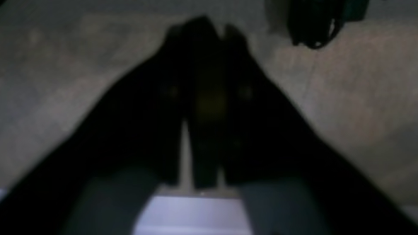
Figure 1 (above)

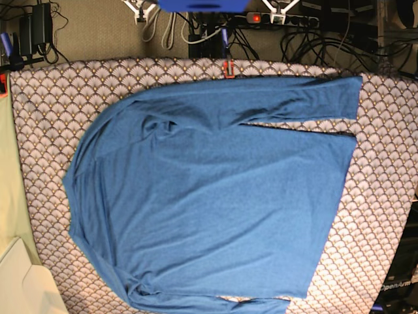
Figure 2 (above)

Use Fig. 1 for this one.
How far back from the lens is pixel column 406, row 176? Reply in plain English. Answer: From where the picture was taken, pixel column 406, row 176 is about 34.5in away.
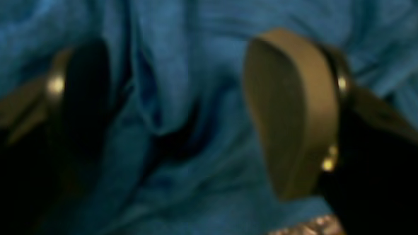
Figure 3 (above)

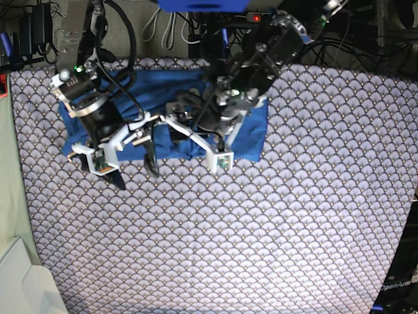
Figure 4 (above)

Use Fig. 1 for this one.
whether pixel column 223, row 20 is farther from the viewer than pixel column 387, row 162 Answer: nope
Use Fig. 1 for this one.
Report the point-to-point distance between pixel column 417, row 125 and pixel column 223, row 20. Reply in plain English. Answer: The vector from pixel column 417, row 125 to pixel column 223, row 20 has a length of 17.7in.
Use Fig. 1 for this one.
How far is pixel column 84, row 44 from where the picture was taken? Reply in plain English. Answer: The distance from the camera to pixel column 84, row 44 is 25.0in.
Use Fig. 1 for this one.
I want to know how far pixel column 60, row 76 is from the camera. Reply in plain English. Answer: Judging by eye, pixel column 60, row 76 is 27.1in from the camera.
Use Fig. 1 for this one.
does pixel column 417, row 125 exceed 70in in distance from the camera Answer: nope
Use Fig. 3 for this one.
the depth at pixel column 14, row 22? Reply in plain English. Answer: The picture puts pixel column 14, row 22 at a depth of 6.2in.
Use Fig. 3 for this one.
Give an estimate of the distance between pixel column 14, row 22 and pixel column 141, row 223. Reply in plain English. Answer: The actual distance between pixel column 14, row 22 and pixel column 141, row 223 is close to 4.3in.
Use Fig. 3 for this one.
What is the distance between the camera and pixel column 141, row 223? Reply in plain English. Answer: From the lens, pixel column 141, row 223 is about 7.6in away.
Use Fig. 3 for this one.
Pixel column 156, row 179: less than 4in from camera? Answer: nope
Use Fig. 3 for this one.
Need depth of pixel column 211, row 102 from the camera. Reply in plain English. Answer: The distance between the lens and pixel column 211, row 102 is 6.8in.
